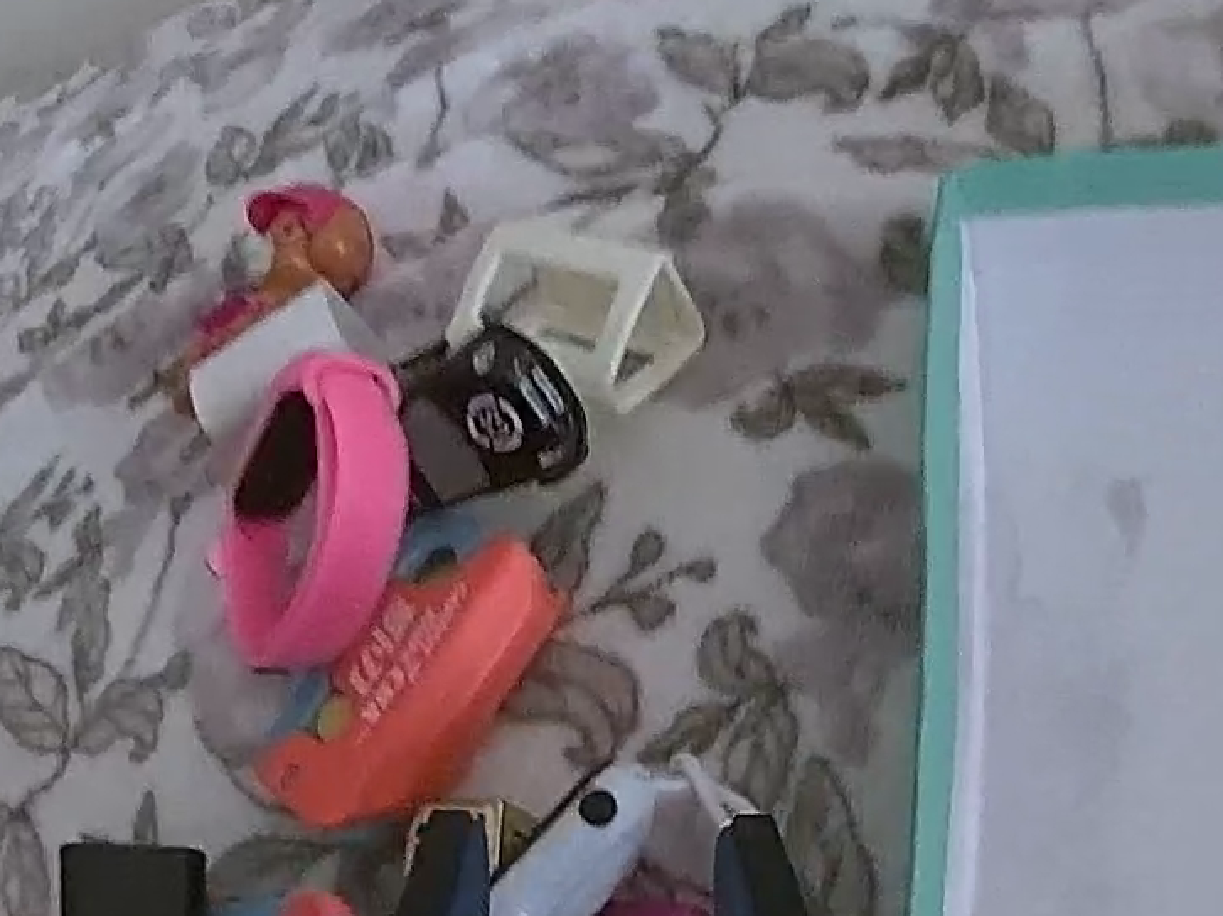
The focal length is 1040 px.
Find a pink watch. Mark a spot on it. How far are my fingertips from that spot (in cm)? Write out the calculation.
Where the fingertips would meet: pixel (597, 855), depth ≈ 12.9 cm
Pink watch: pixel (322, 450), depth ≈ 18.7 cm
Forward = object depth − fingertip depth = 18.7 − 12.9 = 5.8 cm
Right of the fingertips ≈ -5.0 cm
Down from the fingertips ≈ -5.8 cm
Total distance = √(forward² + right² + down²) = √(5.8² + (-5.0)² + (-5.8)²) = 9.6 cm
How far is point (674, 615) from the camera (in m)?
0.207
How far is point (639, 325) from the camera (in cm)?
23.2
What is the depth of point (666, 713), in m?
0.197
